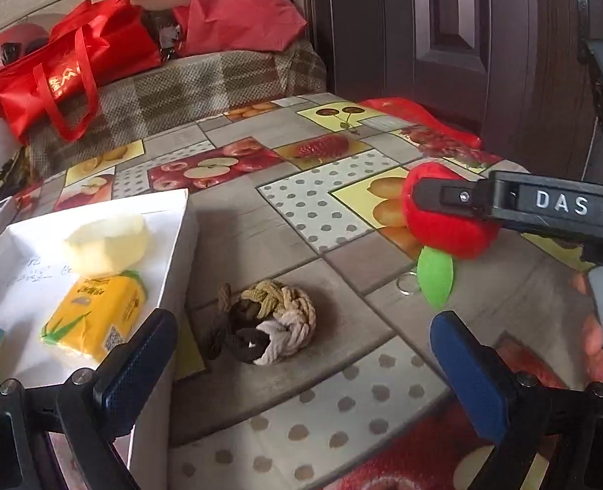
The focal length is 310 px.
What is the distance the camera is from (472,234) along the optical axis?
0.482 ft

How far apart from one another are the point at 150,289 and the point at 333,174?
0.697 feet

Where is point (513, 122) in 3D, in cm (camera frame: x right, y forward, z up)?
(42.1, 46.2, 23.8)

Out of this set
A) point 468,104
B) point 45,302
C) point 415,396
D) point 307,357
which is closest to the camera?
point 415,396

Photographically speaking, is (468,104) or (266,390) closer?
(266,390)

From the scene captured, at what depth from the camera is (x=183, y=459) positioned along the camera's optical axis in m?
0.11

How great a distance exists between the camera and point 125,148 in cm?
45.5

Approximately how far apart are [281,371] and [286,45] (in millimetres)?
633

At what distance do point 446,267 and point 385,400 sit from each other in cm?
8.8

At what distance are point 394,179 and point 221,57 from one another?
486mm

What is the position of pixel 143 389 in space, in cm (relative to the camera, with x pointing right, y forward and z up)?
(-4.8, 7.7, -4.4)

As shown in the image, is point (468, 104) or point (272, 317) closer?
point (272, 317)

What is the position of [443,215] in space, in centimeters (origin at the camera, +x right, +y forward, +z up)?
(7.6, 15.0, 1.5)

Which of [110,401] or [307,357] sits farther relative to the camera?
[307,357]

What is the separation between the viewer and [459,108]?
589 mm

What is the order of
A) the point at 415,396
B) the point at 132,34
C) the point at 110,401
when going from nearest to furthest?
the point at 110,401 < the point at 415,396 < the point at 132,34

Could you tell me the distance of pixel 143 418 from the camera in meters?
0.10

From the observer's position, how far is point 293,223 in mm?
257

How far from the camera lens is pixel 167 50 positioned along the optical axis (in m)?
0.61

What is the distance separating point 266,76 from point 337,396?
2.094ft

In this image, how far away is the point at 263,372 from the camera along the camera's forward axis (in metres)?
0.15

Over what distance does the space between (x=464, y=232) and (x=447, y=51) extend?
2.093 feet

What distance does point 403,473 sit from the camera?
0.10 m
